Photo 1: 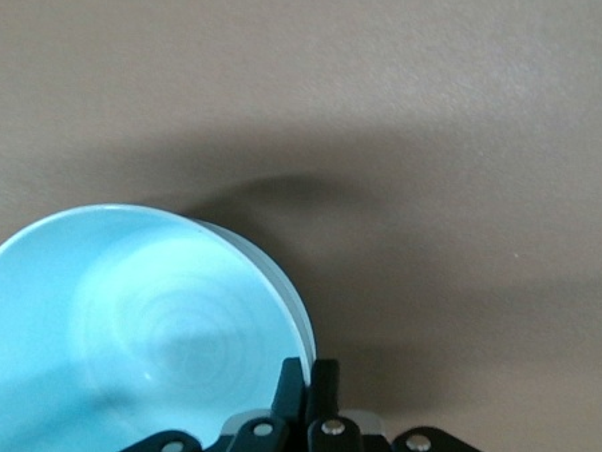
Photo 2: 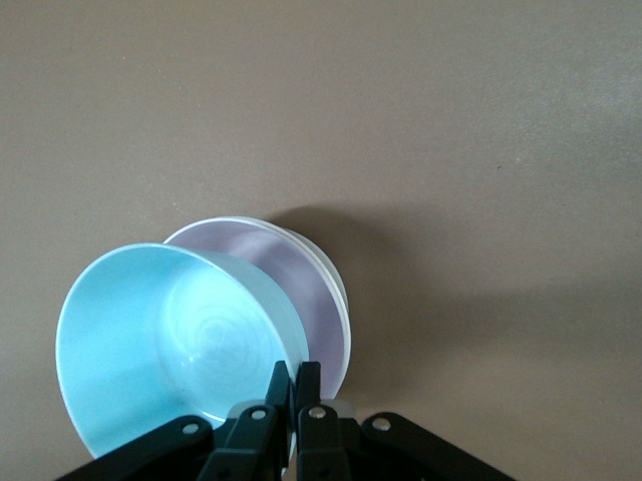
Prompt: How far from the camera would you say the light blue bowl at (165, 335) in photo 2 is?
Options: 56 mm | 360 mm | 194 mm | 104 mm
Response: 194 mm

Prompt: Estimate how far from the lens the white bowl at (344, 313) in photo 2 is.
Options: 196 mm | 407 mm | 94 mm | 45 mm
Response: 196 mm

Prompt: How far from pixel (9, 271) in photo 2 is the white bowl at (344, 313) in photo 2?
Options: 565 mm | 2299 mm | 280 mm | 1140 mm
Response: 280 mm

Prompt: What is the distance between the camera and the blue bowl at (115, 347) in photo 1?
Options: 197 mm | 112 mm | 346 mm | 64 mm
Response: 197 mm

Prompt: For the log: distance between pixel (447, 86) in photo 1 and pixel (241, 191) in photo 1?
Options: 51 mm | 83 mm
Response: 83 mm

